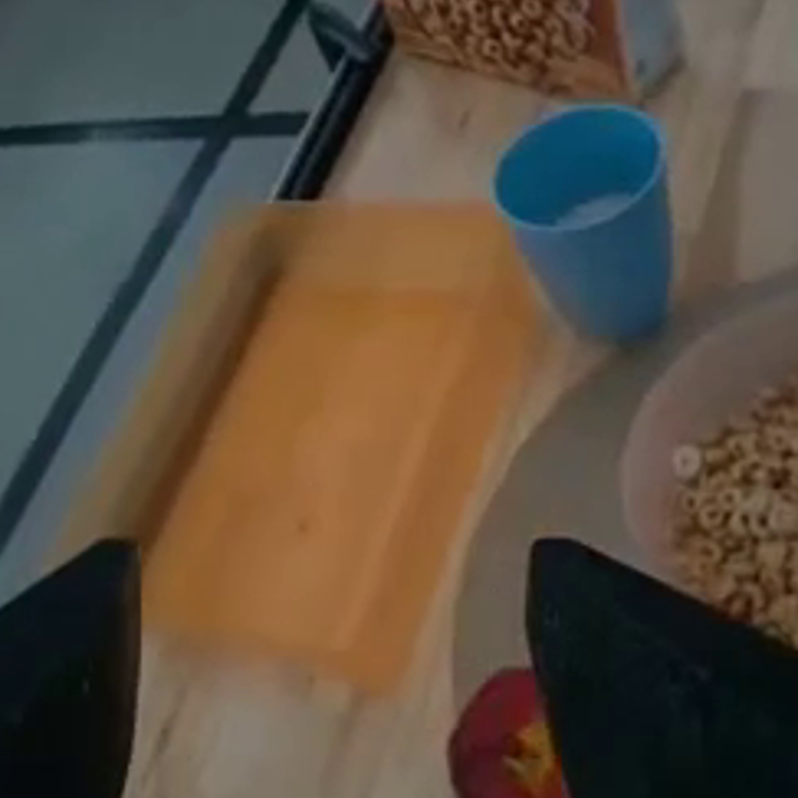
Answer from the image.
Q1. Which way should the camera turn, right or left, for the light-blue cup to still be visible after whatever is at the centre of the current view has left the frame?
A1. right

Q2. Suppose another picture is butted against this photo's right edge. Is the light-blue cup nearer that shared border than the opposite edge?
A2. yes

